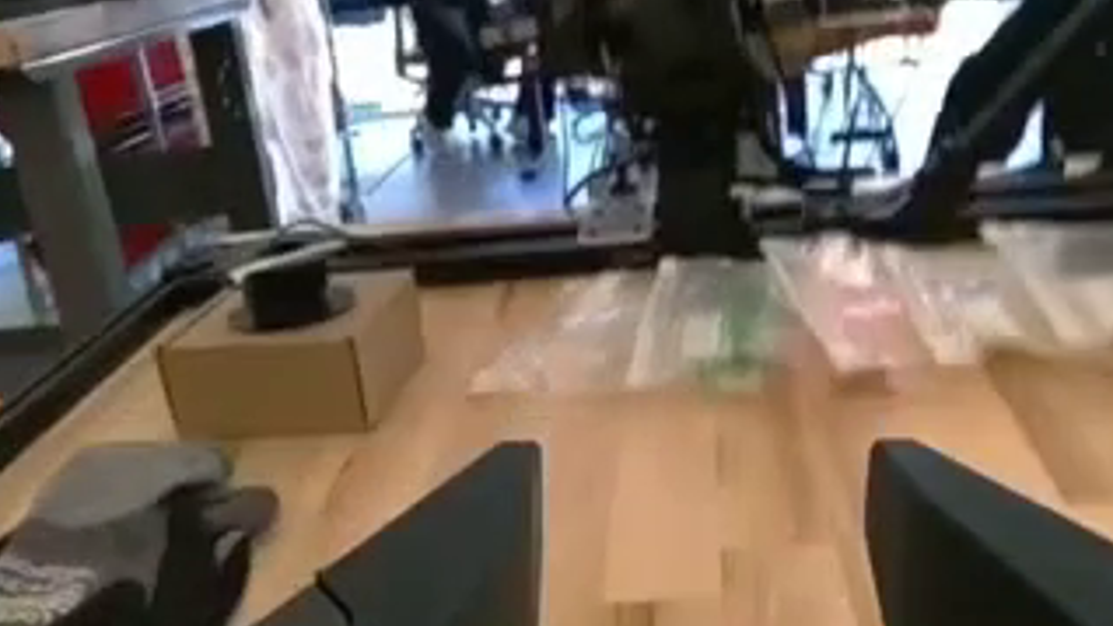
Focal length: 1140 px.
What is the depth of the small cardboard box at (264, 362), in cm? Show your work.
Real size ≈ 13.1 cm
Edge pixels: (163, 374), (421, 346)
Size in the image = √((421 − 163)² + (374 − 346)²) = 260 px
Depth = focal length × real size / size in the image = 1140 × 13.1 / 260 = 57.4 cm
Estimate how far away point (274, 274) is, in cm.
57.3
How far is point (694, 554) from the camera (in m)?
0.404
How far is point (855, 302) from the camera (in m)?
0.606
